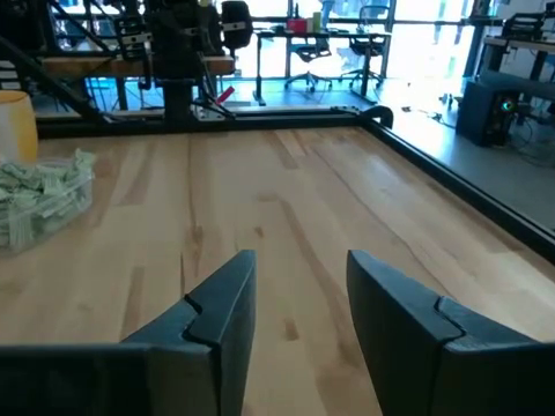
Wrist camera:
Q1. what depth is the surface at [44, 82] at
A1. Looking through the camera, the surface at [44, 82] is about 63.0 cm away.

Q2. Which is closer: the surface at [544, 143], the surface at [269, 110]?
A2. Of the surface at [544, 143] and the surface at [269, 110], nearest the camera position is the surface at [269, 110].

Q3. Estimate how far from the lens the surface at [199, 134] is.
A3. From the look of it, the surface at [199, 134] is 70.7 cm from the camera.

